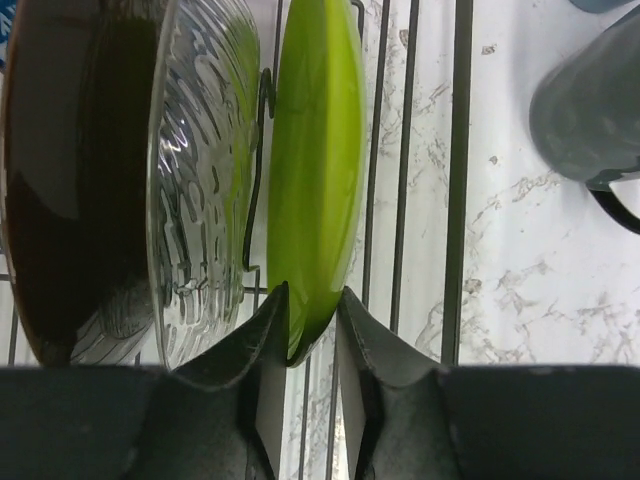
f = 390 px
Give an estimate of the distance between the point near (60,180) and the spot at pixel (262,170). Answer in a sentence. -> My estimate is 15.7 centimeters.
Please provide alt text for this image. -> A black two-fingered gripper is positioned at the edge of a bright green dish standing in a dark wire rack beside other dishes.
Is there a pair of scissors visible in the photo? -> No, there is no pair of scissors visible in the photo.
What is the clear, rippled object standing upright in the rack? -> It appears to be a transparent plate or shallow dish with a textured surface.
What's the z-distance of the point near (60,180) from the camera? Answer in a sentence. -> I'd estimate 7.9 centimeters.
